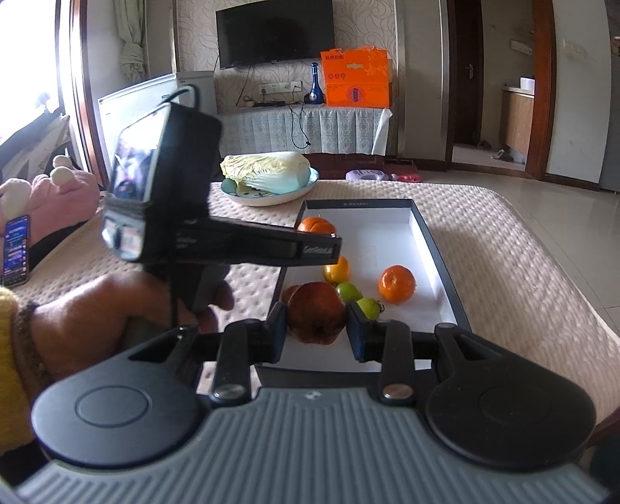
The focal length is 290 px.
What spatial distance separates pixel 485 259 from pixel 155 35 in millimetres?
2952

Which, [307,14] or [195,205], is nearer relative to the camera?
[195,205]

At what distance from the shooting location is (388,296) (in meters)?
0.287

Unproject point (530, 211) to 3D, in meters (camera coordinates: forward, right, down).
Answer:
(1.583, 1.501, -0.183)

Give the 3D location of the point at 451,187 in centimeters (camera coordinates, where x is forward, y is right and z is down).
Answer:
(59.1, 30.8, -11.5)

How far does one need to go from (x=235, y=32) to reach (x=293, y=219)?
2.110 metres

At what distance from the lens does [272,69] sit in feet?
6.487

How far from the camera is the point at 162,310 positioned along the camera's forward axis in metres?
0.135

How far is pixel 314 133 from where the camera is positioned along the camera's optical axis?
5.887ft

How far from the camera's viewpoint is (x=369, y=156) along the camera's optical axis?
5.989 feet

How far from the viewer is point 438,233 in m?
0.425

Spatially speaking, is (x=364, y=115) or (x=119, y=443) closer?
(x=119, y=443)

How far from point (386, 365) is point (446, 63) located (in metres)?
2.308

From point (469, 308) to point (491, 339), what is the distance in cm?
4.9

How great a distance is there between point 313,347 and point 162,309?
0.520ft

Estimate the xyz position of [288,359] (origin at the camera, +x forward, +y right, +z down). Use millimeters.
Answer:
(245, -24, 111)

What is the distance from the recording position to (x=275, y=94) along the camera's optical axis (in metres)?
2.086

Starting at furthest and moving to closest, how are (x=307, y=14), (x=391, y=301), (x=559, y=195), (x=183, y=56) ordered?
1. (x=183, y=56)
2. (x=559, y=195)
3. (x=307, y=14)
4. (x=391, y=301)

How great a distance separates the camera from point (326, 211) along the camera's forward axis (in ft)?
1.488

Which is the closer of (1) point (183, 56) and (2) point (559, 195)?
(2) point (559, 195)

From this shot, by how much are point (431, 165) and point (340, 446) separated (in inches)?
93.12

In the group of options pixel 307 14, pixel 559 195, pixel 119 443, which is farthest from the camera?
pixel 559 195

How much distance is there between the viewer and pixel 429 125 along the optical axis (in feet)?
6.483
